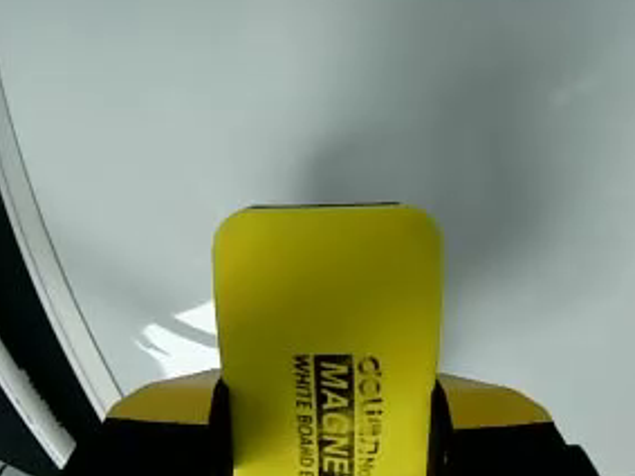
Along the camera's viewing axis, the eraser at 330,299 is 9.5 centimetres out.
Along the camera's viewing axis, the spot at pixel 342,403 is 9.7 centimetres out.
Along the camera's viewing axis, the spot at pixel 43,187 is 18.0 centimetres out.
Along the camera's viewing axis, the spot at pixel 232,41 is 17.3 centimetres out.
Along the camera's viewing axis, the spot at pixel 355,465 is 9.8 centimetres out.
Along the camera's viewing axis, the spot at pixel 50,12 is 17.4 centimetres out.
